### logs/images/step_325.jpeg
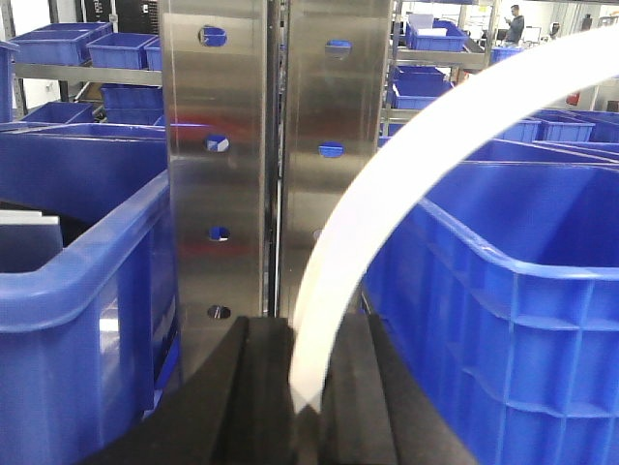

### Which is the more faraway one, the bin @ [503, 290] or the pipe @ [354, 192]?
the bin

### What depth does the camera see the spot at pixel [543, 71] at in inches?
about 3.4 inches

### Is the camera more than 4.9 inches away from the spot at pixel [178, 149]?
yes

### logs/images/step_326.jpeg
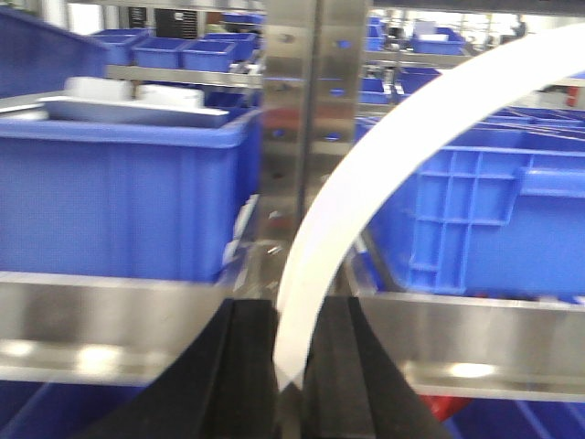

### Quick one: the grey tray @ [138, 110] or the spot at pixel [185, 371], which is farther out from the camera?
the grey tray @ [138, 110]

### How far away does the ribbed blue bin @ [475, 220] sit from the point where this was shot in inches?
about 18.2 inches

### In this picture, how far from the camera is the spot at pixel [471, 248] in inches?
about 18.6 inches

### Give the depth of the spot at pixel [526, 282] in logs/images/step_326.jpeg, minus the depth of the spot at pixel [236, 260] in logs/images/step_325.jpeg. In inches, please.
8.5 inches

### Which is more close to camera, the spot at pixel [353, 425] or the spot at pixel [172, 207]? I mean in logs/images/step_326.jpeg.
the spot at pixel [353, 425]

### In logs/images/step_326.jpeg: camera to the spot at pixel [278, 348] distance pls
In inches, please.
about 3.7 inches

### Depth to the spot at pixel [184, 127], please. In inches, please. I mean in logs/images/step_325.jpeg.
about 8.7 inches

